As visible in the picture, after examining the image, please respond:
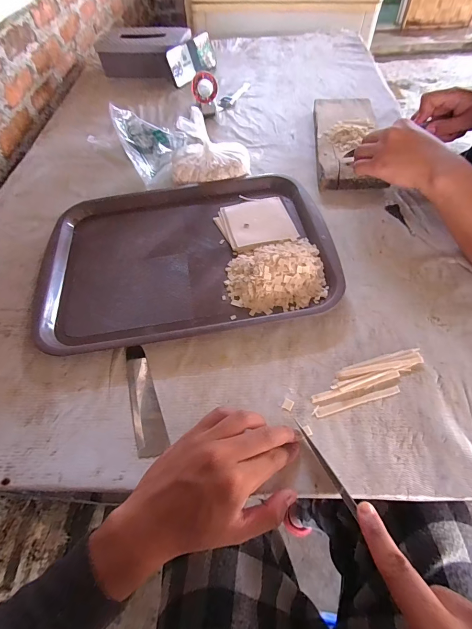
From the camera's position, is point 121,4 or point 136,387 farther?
point 121,4

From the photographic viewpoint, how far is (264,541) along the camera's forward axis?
0.42 metres

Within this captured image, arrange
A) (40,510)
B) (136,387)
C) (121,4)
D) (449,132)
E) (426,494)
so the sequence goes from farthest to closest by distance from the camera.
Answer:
1. (121,4)
2. (40,510)
3. (449,132)
4. (136,387)
5. (426,494)

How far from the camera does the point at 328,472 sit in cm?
30.7

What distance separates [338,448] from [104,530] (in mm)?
231

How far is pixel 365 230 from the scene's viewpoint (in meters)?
0.49

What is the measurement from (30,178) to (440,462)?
80.4 cm

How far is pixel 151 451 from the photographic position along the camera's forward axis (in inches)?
12.97

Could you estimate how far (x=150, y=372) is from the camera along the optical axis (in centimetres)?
37.7

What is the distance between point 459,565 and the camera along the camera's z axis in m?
0.35

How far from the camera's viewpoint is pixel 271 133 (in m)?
0.68

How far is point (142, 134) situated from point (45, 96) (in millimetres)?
559

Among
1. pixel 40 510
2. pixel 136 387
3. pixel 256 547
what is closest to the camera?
pixel 136 387

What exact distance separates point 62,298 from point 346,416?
1.320 ft

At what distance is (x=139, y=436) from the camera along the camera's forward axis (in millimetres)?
338

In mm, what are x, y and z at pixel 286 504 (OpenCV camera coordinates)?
(45, 170, 280)

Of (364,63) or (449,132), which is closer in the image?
(449,132)

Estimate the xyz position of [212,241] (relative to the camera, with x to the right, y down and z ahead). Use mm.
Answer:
(-37, -116, 497)

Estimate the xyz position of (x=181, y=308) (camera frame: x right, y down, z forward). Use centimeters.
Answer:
(-7.4, -0.8, 42.7)

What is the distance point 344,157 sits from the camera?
0.56 meters

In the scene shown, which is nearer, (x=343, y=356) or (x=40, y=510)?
(x=343, y=356)

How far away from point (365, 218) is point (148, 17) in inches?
80.70

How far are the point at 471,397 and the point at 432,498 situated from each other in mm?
120
